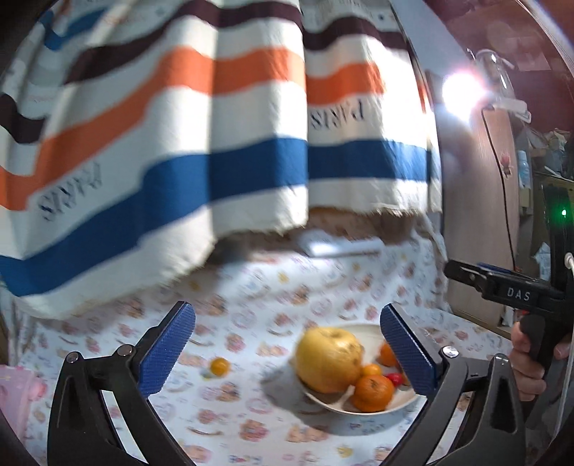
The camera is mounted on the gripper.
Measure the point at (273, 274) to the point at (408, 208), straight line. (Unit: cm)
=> They're about 24.3 centimeters apart.
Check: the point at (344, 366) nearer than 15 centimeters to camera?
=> Nope
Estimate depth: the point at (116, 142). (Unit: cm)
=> Maybe 19.4 centimeters.
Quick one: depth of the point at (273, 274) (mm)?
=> Approximately 326 millimeters.
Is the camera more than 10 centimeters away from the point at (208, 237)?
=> Yep
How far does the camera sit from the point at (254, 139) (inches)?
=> Maybe 9.7 inches.
